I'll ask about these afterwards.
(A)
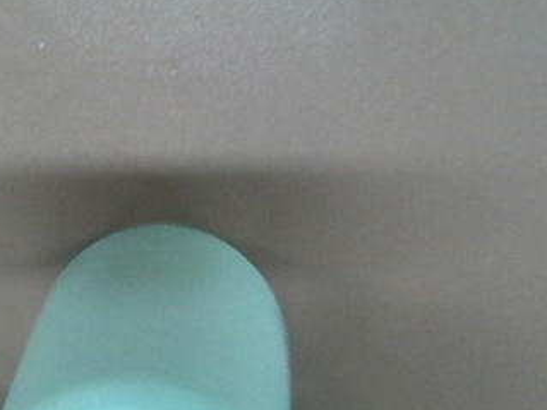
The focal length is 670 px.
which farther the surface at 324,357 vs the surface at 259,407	The surface at 324,357.
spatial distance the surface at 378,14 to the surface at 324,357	0.097 meters.
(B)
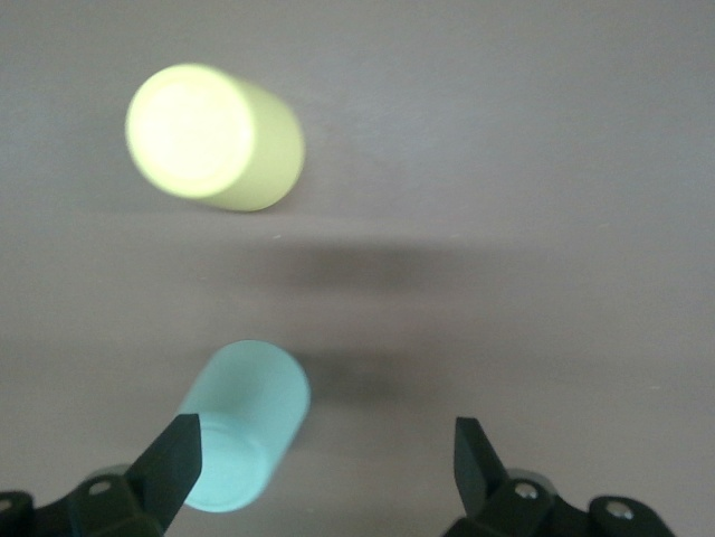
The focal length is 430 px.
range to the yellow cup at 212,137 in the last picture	0.187 meters.
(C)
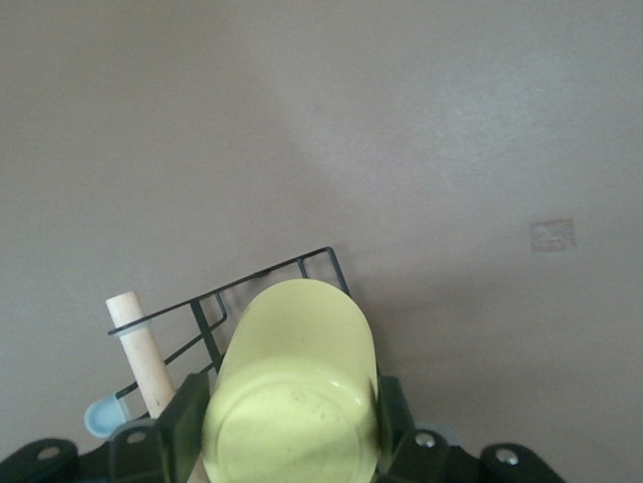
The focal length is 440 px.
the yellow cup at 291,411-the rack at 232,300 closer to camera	The yellow cup.
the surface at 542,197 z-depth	0.315 meters.
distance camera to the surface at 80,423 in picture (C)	0.425 meters.
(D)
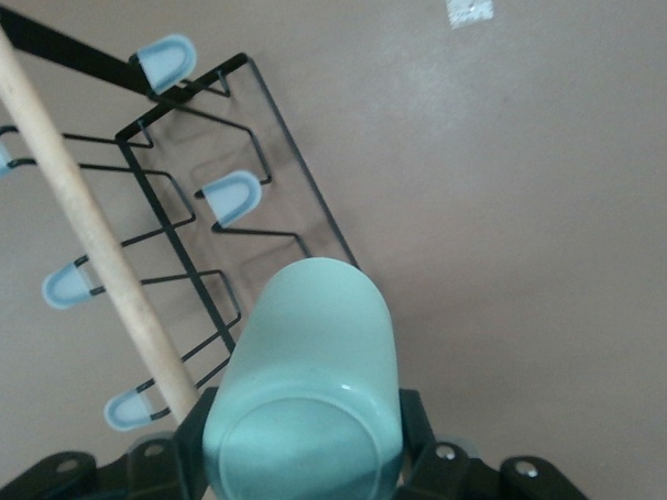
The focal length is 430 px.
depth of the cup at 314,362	0.120 meters.
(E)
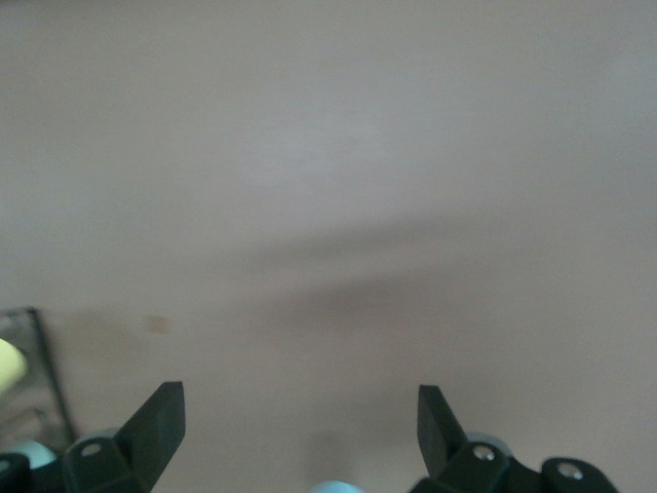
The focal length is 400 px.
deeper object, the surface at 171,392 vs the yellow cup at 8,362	The yellow cup at 8,362.
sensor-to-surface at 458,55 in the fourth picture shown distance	0.305 meters.
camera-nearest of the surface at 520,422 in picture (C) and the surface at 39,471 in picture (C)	The surface at 39,471 in picture (C).
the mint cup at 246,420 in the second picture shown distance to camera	0.218 meters.
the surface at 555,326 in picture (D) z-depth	0.317 meters.
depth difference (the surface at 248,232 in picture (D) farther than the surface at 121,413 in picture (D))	0.098 meters.
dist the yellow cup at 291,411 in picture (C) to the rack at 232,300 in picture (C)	0.253 meters.
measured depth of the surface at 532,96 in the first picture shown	0.190 meters.
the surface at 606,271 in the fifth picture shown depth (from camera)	0.518 meters.
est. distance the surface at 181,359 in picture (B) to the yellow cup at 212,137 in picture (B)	0.168 meters.
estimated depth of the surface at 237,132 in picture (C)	0.367 meters.
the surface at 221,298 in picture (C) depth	0.379 meters.
